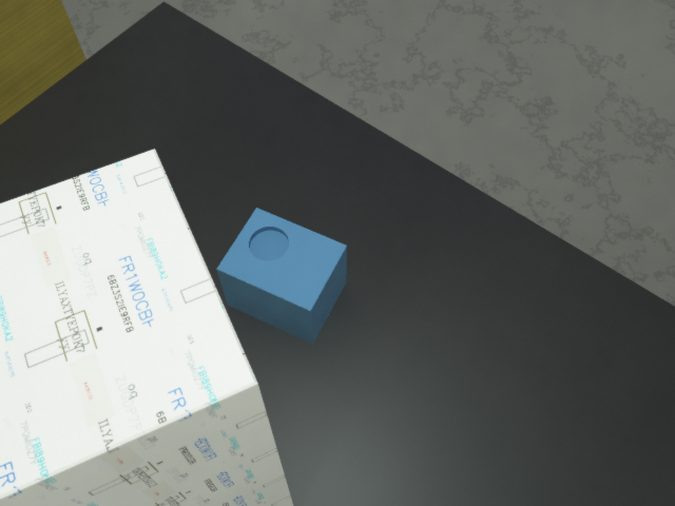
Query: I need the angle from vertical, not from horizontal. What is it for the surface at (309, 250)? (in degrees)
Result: approx. 90 deg
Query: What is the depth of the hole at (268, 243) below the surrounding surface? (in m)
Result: approx. 0.005m
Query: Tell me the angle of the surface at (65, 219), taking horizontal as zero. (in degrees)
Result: approx. 0 deg
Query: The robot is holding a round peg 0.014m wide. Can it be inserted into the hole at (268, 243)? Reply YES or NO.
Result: YES
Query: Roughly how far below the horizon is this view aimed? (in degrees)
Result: approx. 60 deg
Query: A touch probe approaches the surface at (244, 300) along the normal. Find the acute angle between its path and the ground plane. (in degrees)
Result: approx. 0 deg
